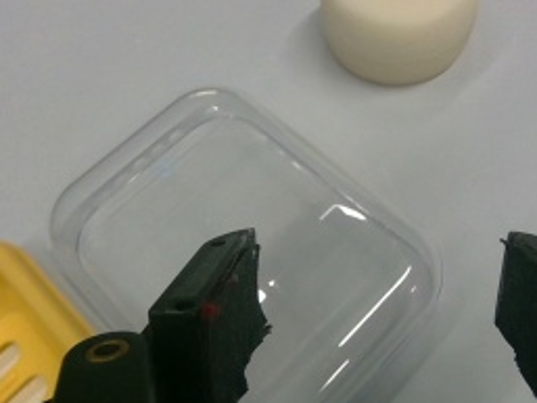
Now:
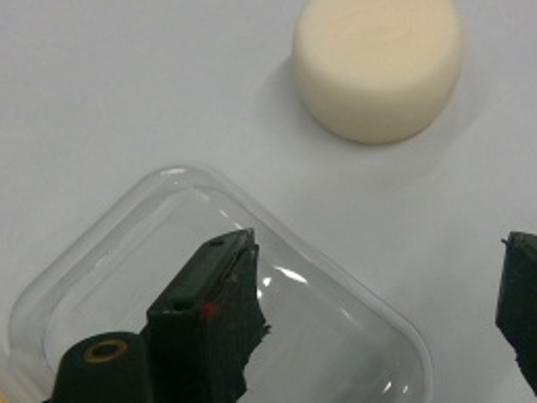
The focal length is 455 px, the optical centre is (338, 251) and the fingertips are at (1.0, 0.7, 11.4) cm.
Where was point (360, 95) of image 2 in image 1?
[382, 29]
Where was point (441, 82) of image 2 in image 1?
[455, 27]
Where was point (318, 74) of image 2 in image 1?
[343, 9]
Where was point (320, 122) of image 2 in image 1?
[343, 60]
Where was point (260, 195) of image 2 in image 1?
[288, 121]
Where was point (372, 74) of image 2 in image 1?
[394, 11]
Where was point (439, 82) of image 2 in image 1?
[453, 26]
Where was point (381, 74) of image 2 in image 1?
[401, 11]
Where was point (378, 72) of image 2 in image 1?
[399, 10]
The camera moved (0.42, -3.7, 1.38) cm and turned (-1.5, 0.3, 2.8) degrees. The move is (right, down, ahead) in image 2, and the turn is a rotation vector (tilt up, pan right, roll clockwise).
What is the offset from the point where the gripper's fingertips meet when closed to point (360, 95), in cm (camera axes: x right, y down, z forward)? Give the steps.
In image 1: (382, 29)
Lens distortion: small
With the camera's turn undone = (382, 29) rotated by (1.5, -0.3, -2.8) degrees = (369, 12)
Disparity in y = 12 - 95 = -83 px
Pixels from centre = 12 - 251 = -239 px
Depth = (focal length × move down - pixels from centre × move ahead) / disparity = (455 × (-3.7) - (-239) × 1.38) / (-83) = (-1683.5 - (-329.82)) / (-83) = -1353.68 / (-83) = 16.3 cm
Right of the camera = (x - centre x) × depth / focal length = (360 - 338) × 16.3 / 455 = 0.8 cm
Down from the camera = (y - centre y) × depth / focal length = (95 - 251) × 16.3 / 455 = -5.6 cm
From the fingertips = (right, down, depth) - fingertips = (0.8, -5.6, 16.3) - (1.0, 0.7, 11.4) = (-0.2, -6.3, 4.9) cm
Between the fingers? no
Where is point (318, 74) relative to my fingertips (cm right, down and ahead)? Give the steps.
In image 1: (343, 9)
Lens distortion: small
With the camera's turn undone = (343, 9) rotated by (1.5, -0.3, -2.8) degrees = (328, -6)
Disparity in y = -6 - 74 = -80 px
Pixels from centre = -6 - 251 = -257 px
Depth = (focal length × move down - pixels from centre × move ahead) / disparity = (455 × (-3.7) - (-257) × 1.38) / (-80) = (-1683.5 - (-354.66)) / (-80) = -1328.84 / (-80) = 16.6 cm
Right of the camera = (x - centre x) × depth / focal length = (318 - 338) × 16.6 / 455 = -0.7 cm
Down from the camera = (y - centre y) × depth / focal length = (74 - 251) × 16.6 / 455 = -6.5 cm
From the fingertips = (right, down, depth) - fingertips = (-0.7, -6.5, 16.6) - (1.0, 0.7, 11.4) = (-1.7, -7.2, 5.2) cm
Between the fingers? no
